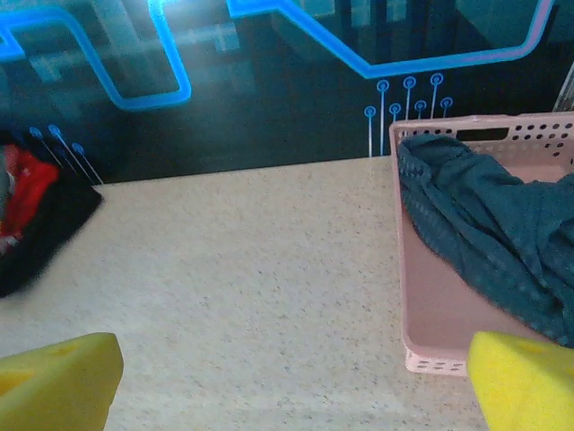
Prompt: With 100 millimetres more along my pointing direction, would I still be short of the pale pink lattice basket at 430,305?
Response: yes

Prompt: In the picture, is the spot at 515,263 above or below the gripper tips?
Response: above

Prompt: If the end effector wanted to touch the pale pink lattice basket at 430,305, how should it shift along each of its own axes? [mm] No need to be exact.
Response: right 156, down 186, forward 239

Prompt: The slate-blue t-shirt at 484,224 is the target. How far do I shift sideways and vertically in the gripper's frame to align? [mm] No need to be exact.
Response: right 226, down 113

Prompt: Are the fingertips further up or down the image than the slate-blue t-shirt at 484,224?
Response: down

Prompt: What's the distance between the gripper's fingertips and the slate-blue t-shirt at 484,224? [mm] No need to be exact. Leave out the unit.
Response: 388

